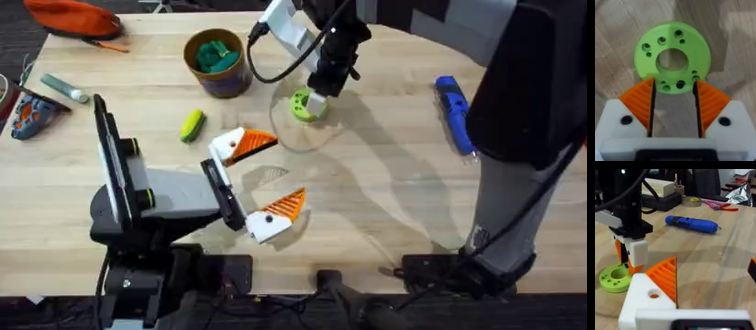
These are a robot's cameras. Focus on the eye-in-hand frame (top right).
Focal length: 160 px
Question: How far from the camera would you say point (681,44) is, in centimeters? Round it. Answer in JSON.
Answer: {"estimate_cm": 19}

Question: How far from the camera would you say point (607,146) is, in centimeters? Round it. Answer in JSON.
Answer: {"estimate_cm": 12}

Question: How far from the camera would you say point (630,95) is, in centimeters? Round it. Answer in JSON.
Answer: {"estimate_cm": 17}

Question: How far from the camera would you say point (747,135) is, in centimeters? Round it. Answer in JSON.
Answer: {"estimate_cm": 12}

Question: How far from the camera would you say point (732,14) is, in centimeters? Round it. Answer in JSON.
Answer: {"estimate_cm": 18}

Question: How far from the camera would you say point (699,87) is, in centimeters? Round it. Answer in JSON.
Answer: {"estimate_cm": 18}

